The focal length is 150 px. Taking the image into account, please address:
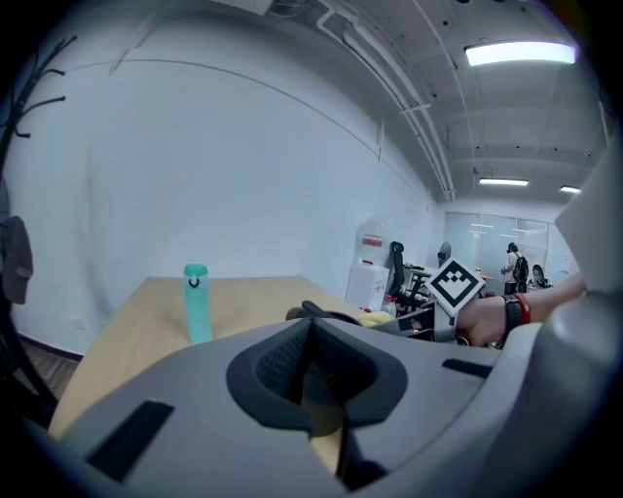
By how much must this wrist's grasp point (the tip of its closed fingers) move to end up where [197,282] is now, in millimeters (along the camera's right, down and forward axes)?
(-278, 31, 183)

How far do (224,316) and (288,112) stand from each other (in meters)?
1.415

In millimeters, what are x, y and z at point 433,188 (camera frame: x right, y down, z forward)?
(3595, -1742, 3469)

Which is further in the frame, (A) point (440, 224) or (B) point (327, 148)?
(A) point (440, 224)

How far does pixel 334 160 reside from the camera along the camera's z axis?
1246 millimetres

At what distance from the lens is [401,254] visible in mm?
2164

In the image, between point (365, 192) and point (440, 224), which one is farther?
point (440, 224)

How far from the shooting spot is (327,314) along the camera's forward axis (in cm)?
20.7

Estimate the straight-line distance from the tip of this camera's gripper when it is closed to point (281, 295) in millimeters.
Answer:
686

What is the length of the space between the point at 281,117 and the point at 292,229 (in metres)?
0.886

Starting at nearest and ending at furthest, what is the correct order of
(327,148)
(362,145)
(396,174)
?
(327,148), (362,145), (396,174)

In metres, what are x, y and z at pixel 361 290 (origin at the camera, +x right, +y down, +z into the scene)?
(0.492, 0.430, 1.390)

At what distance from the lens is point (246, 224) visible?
2.904ft

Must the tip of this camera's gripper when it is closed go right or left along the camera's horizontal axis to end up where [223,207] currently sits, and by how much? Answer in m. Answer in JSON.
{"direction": "left", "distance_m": 0.536}

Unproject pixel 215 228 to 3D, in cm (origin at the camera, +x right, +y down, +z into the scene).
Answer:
(-56.6, -11.2, 77.8)

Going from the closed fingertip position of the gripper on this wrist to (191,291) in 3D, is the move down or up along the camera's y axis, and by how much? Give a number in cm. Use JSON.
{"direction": "down", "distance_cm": 5.3}

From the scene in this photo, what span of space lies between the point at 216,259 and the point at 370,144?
2021mm

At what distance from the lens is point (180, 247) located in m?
0.671

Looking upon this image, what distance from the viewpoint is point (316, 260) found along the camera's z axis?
4.087ft

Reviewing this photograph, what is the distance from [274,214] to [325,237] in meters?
0.493

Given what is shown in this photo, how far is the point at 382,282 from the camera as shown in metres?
1.395

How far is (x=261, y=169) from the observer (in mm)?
892

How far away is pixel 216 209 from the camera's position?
0.769 meters

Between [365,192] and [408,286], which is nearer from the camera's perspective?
[365,192]

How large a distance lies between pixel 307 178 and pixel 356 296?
1.197 m

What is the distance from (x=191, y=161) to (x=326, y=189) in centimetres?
101.0

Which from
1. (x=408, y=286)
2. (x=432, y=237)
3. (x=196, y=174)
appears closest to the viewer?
(x=196, y=174)
